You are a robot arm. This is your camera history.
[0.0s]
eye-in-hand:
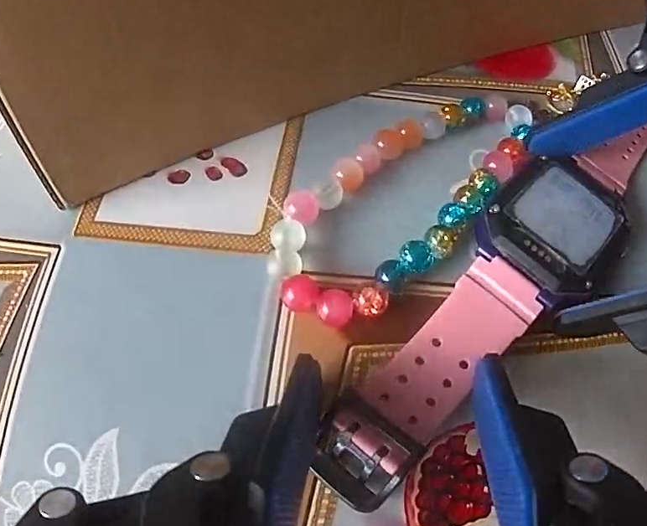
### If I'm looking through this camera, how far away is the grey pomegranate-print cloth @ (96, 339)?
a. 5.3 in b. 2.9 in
a

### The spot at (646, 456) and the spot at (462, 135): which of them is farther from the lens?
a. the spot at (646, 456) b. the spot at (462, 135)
b

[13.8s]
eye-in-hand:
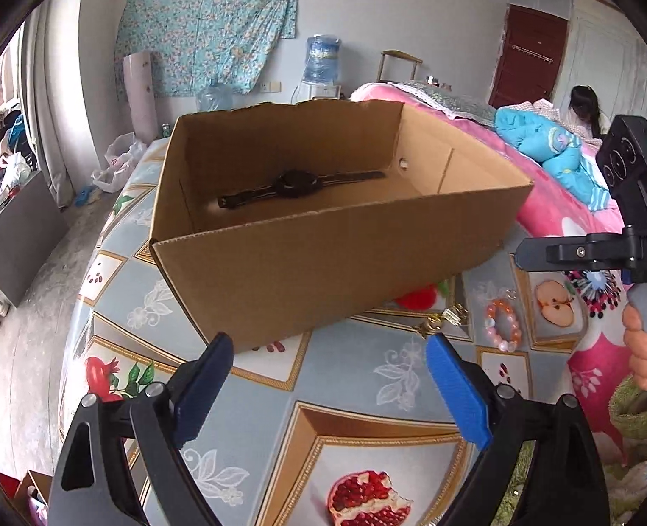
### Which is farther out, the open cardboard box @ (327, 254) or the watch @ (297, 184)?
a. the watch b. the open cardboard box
a

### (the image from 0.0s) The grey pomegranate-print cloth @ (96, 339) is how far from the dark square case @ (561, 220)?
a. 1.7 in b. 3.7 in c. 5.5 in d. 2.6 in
c

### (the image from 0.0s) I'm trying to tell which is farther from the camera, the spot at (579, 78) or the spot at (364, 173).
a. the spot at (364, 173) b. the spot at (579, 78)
b

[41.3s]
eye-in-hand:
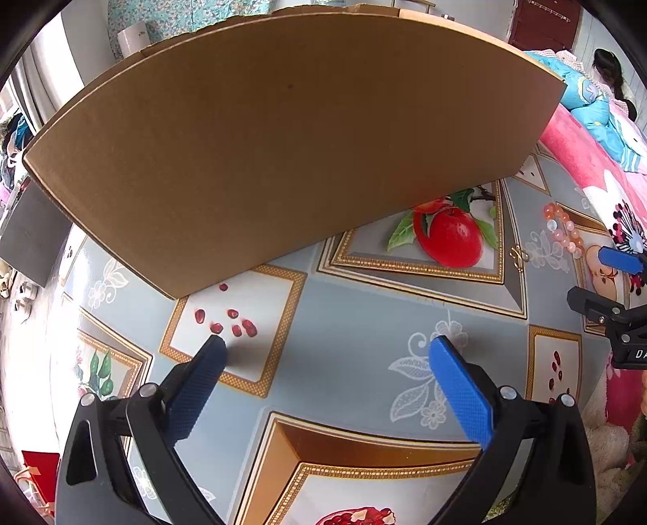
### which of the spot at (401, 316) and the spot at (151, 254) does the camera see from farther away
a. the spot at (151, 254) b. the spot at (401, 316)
b

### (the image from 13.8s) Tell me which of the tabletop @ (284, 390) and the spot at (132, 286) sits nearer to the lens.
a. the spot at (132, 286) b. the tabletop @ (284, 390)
b

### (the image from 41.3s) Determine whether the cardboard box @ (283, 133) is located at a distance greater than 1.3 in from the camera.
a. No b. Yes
b

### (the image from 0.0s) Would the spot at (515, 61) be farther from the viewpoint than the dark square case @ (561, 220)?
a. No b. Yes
b

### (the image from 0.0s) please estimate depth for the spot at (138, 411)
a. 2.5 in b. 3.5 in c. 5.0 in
c

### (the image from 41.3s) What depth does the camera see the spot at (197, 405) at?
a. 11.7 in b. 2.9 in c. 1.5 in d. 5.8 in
b

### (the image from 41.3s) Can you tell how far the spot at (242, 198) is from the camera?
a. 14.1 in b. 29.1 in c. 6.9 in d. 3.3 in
d

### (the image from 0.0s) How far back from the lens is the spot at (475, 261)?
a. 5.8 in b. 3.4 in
a

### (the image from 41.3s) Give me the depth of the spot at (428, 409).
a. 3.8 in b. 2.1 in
a

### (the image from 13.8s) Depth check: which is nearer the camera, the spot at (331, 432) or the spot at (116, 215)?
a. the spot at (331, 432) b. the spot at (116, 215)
a

